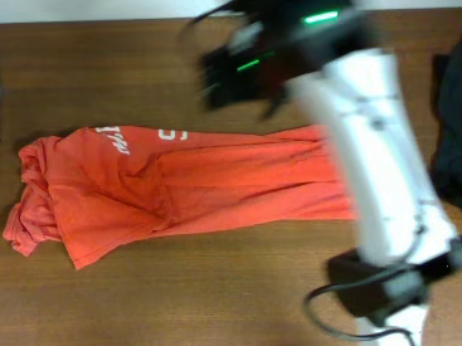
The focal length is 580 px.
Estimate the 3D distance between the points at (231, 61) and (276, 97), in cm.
6.4
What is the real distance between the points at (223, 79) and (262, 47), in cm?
15.2
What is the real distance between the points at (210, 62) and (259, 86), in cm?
8.2
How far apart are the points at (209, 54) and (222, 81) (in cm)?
4.2
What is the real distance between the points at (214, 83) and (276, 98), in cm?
7.1
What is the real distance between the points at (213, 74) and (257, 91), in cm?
6.3
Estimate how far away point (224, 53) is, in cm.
63.1
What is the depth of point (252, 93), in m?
0.630
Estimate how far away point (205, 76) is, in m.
0.649
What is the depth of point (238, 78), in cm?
63.1
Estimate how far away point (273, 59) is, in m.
0.476
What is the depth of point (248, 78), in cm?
59.9
